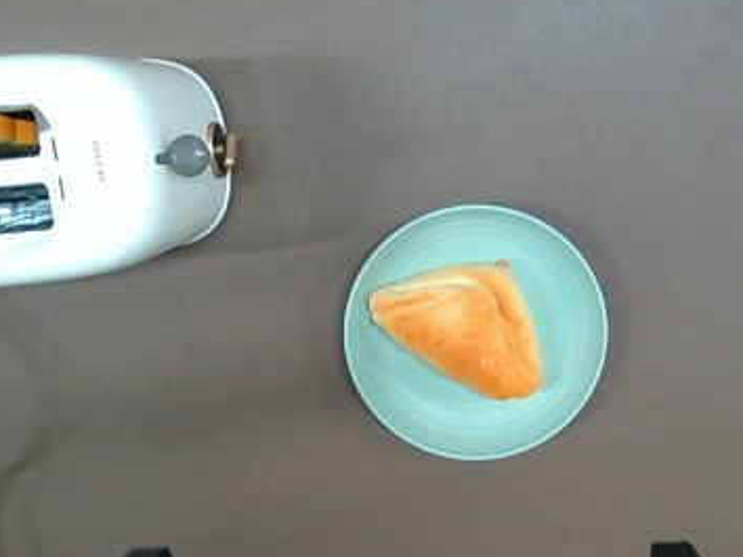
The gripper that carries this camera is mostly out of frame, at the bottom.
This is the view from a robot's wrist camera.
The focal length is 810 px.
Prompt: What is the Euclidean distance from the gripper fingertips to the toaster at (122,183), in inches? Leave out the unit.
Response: 14.2

